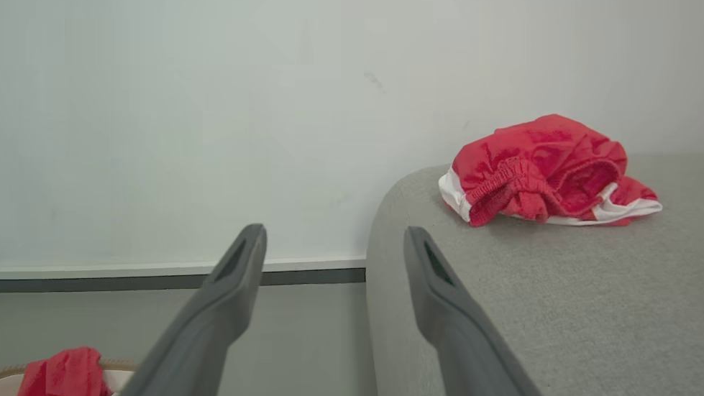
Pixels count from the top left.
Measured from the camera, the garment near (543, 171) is 33 cm away.
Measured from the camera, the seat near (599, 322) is 24 cm away.
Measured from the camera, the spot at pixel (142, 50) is 54 cm away.
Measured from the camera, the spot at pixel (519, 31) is 55 cm away.
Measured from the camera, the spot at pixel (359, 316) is 70 cm away.
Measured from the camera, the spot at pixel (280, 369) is 60 cm away.
